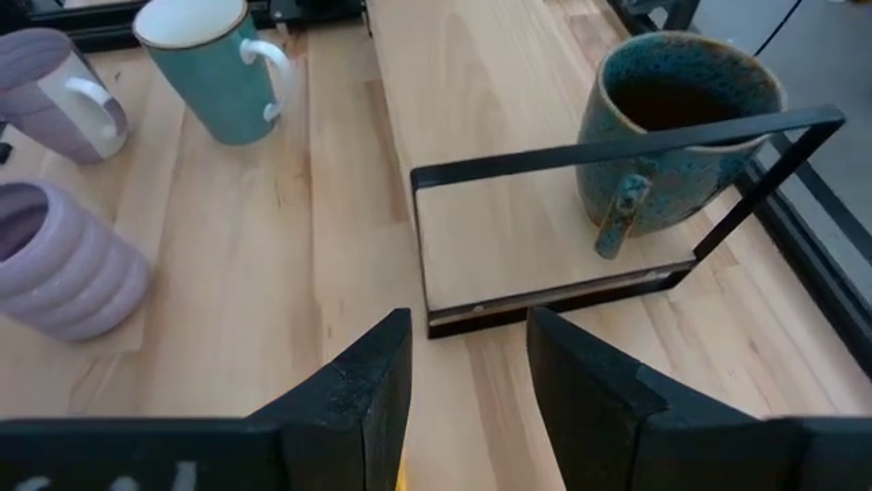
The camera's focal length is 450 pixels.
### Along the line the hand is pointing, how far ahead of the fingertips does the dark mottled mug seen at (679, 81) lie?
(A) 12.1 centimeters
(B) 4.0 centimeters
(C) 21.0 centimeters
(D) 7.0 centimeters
(C) 21.0 centimeters

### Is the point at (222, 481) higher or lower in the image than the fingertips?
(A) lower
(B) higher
(A) lower

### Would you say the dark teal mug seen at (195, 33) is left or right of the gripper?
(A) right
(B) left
(B) left

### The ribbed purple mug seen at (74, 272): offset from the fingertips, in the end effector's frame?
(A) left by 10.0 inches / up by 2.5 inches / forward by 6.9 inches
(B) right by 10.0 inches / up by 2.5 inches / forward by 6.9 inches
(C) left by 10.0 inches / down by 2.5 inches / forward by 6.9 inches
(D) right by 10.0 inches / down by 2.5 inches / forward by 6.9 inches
(C) left by 10.0 inches / down by 2.5 inches / forward by 6.9 inches

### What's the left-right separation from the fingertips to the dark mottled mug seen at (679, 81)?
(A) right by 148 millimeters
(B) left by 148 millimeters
(A) right by 148 millimeters

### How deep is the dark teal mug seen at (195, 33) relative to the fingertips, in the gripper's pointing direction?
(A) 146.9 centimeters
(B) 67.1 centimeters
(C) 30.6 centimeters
(C) 30.6 centimeters

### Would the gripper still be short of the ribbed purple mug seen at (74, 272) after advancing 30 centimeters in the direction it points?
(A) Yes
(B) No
(B) No

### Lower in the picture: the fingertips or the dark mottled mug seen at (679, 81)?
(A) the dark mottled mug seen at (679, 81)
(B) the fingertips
(B) the fingertips

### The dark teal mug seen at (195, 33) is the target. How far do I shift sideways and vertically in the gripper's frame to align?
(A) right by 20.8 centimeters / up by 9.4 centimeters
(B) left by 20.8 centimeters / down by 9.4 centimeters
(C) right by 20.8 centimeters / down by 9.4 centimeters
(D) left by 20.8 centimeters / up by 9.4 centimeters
(D) left by 20.8 centimeters / up by 9.4 centimeters

